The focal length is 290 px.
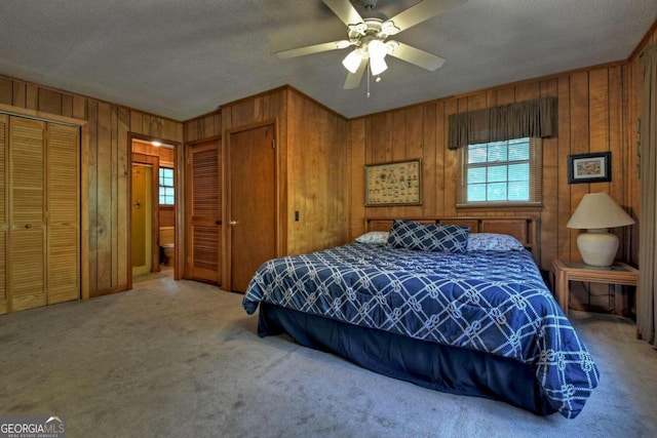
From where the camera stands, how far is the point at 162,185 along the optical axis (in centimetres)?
623

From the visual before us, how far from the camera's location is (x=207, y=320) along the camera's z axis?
279 centimetres

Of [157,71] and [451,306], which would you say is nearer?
[451,306]

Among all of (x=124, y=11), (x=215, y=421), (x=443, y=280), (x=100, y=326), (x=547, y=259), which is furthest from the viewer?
(x=547, y=259)

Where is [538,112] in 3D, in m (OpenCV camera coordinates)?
(2.29, -1.17, 3.15)

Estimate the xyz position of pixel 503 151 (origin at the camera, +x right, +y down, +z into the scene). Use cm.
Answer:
(207, -80, 341)

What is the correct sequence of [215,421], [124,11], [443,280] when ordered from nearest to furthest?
[215,421] < [443,280] < [124,11]

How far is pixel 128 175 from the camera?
3.96 meters

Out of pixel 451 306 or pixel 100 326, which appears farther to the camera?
pixel 100 326

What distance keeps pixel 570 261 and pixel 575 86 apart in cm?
183

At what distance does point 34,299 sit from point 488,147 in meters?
5.49

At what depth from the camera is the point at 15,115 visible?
10.1 ft

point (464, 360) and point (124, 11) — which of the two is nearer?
point (464, 360)

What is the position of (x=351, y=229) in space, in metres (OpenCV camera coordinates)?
(0.36, 0.16, 4.52)

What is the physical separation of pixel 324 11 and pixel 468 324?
88.9 inches

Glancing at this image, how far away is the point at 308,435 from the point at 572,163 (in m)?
3.54

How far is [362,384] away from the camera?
1752 mm

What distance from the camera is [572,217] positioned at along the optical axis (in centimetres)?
273

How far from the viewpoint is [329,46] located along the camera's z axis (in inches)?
80.2

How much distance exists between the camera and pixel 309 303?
6.84 feet

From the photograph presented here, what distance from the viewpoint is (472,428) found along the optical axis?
1382 millimetres

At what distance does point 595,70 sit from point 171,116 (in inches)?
206

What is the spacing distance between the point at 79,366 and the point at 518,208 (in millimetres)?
4241
